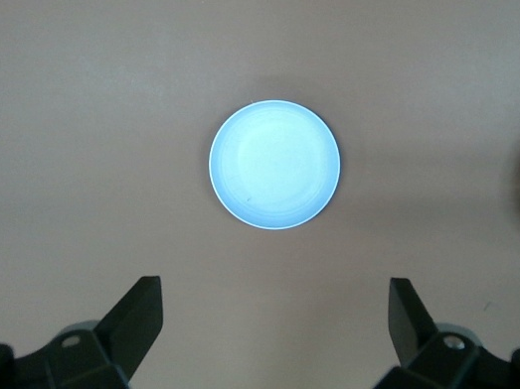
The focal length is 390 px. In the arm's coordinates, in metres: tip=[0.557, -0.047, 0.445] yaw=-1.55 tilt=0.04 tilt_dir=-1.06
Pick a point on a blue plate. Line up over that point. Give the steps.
Blue plate: pixel (273, 166)
Spot straight below the gripper: (284, 174)
Gap right in the image ≈ -0.016 m
Gap up in the image ≈ 0.014 m
Image right, in the arm's axes = (cos(yaw), sin(yaw)) = (cos(-1.55), sin(-1.55)) = (0.021, -1.000)
Image up, in the arm's axes = (-sin(yaw), cos(yaw)) = (1.000, 0.021)
Move = gap right × image right + gap up × image up = -0.016 × (0.021, -1.000) + 0.014 × (1.000, 0.021) = (0.014, 0.016) m
Target = tip + move = (0.557, -0.047) + (0.014, 0.016) = (0.571, -0.031) m
Distance to move = √(0.014² + 0.016²) = 0.021 m
Lined up already (within 0.02 m)? 0.021 ≥ 0.02, so no
